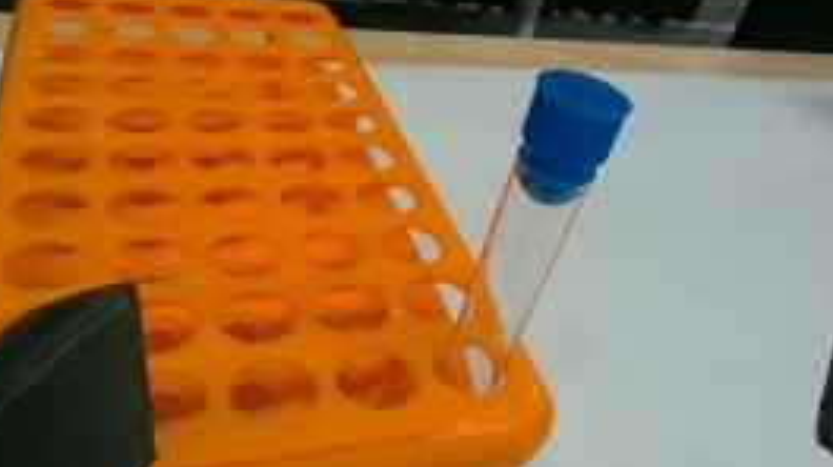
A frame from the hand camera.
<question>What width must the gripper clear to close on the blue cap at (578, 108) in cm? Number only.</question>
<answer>1.4</answer>
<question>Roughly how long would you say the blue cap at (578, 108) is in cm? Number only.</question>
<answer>2.3</answer>
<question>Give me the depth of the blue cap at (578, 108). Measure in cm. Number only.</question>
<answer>11.1</answer>
